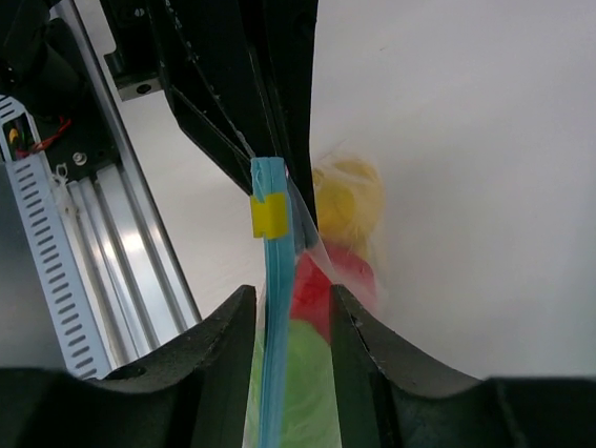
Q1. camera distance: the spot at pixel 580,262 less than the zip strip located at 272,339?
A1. no

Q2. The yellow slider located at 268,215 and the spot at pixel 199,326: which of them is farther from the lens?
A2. The yellow slider located at 268,215 sits farther back.

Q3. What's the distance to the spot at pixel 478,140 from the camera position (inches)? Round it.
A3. I'd estimate 15 inches.

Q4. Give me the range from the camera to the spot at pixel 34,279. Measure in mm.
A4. Around 405 millimeters.

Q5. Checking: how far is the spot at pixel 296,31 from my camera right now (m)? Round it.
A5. Roughly 0.13 meters.

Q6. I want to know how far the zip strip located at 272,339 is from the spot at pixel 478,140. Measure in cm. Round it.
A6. About 32 centimeters apart.

